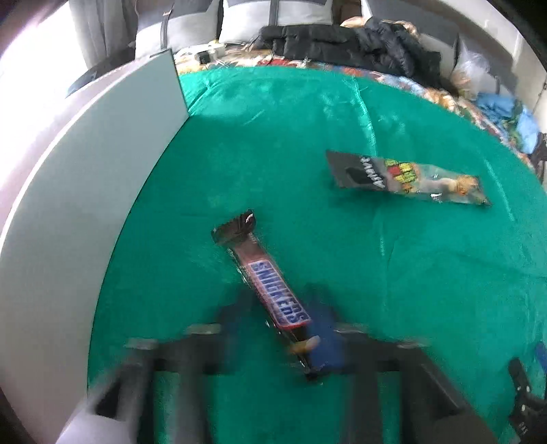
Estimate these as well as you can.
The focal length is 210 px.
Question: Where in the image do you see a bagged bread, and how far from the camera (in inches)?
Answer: This image doesn't seem to have a bagged bread in it.

Question: Does the photo show a green cloth? Write 1 for yes and 0 for no.
Answer: 1

